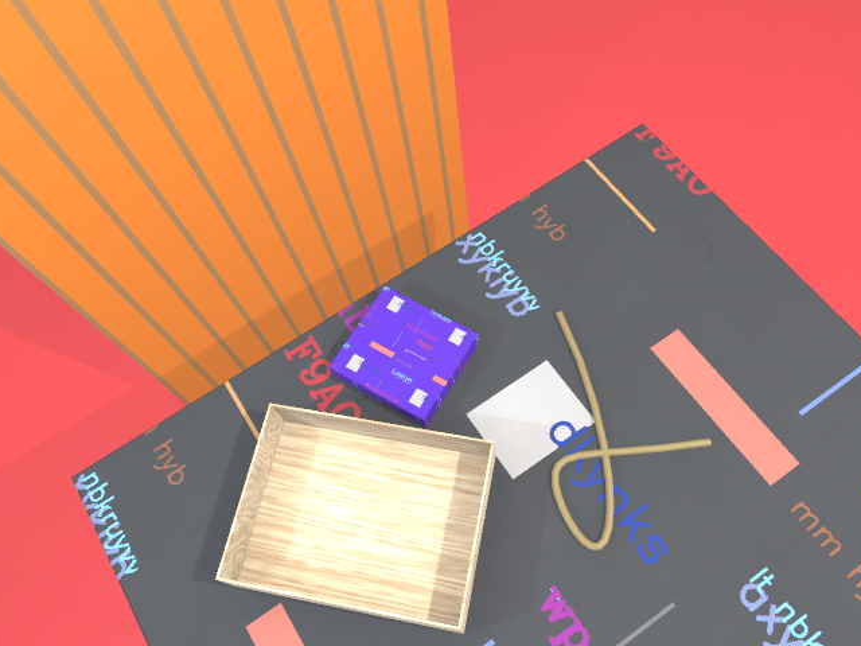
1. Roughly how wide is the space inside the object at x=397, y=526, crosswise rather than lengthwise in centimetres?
12.2
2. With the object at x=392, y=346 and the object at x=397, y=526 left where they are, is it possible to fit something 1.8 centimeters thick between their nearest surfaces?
nope
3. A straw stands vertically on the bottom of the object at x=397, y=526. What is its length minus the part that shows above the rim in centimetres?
3.8
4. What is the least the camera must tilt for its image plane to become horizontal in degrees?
26
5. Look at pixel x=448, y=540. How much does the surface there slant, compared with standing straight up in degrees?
90
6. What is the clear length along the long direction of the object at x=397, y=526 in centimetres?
16.2
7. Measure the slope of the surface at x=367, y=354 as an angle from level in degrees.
0
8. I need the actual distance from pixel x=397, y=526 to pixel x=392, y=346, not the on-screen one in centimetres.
13.5
